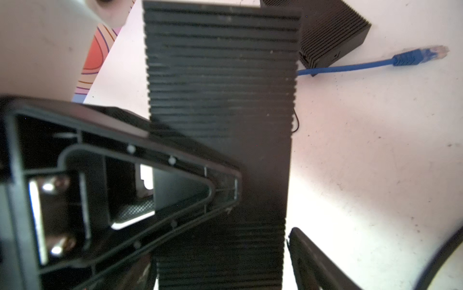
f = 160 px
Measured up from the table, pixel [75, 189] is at 19 centimetres.
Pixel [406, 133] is 0 centimetres above the table.
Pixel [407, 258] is 0 centimetres above the table.
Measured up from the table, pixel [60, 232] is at 20 centimetres.
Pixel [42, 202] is 20 centimetres above the table.
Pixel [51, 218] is 20 centimetres above the table.
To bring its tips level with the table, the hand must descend 14 centimetres.
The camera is 23 centimetres above the table.
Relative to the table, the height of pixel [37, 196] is 20 centimetres.
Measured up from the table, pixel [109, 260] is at 18 centimetres.
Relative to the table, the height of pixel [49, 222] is 20 centimetres.
